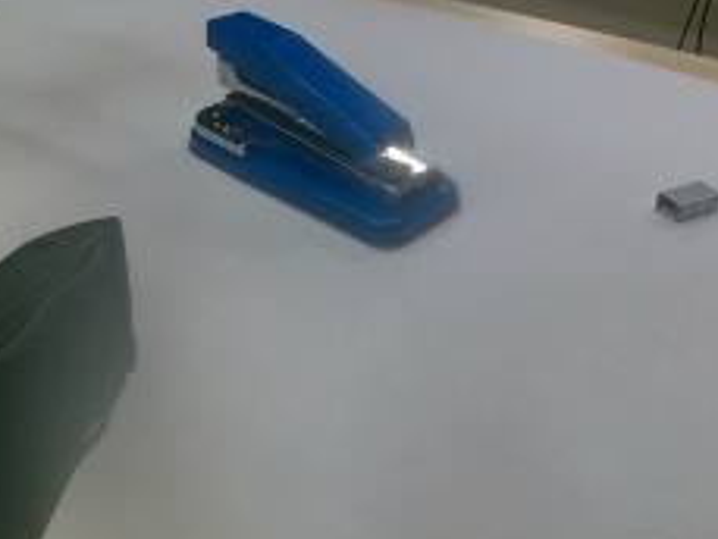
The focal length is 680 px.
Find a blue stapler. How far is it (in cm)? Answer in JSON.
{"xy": [302, 136], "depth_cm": 29.0}
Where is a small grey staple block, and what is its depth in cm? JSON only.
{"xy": [691, 202], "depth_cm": 27.6}
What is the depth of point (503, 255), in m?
0.26
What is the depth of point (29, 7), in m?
0.53
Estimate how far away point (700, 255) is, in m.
0.26
